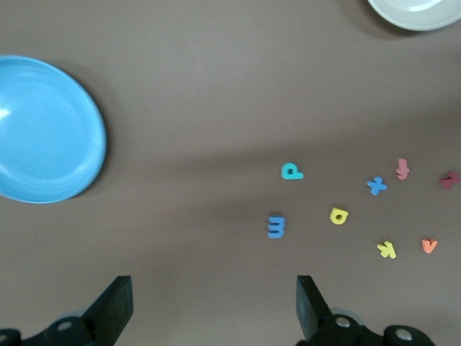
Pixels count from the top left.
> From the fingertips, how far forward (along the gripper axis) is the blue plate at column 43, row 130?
9.4in from the fingertips.
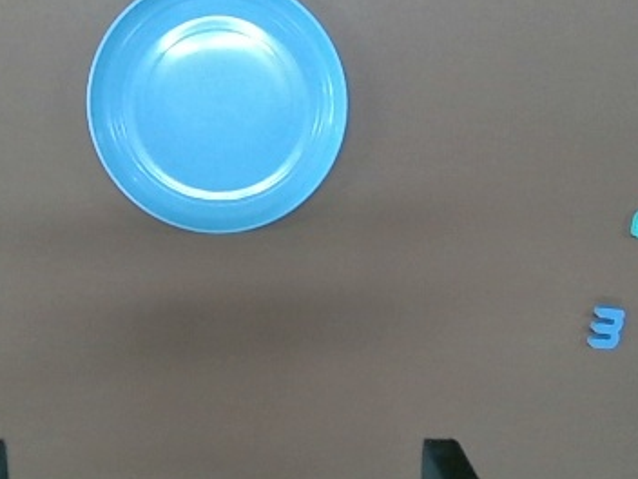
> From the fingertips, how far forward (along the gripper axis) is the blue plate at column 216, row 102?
15.7in from the fingertips.
